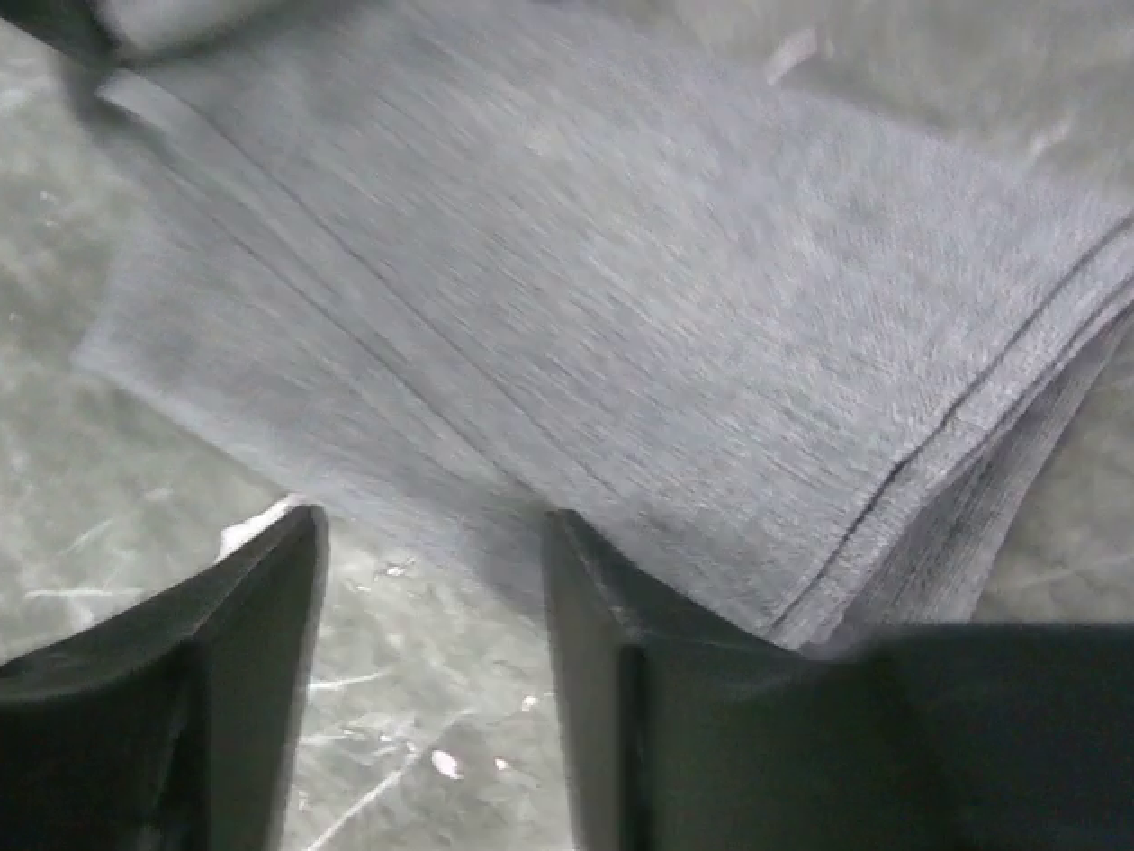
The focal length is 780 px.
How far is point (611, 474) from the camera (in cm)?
17.4
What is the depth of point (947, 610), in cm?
15.9
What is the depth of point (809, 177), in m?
0.17
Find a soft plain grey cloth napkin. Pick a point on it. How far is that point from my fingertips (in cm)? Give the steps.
Where the fingertips would meet: pixel (434, 526), depth ~ 14.9 cm
Soft plain grey cloth napkin: pixel (537, 270), depth ~ 18.9 cm
Forward = object depth - fingertip depth = 18.9 - 14.9 = 4.0 cm
Right of the fingertips ~ 2.3 cm
Down from the fingertips ~ -5.7 cm
Distance = sqrt(forward**2 + right**2 + down**2) = sqrt(4.0**2 + 2.3**2 + (-5.7)**2) = 7.3 cm
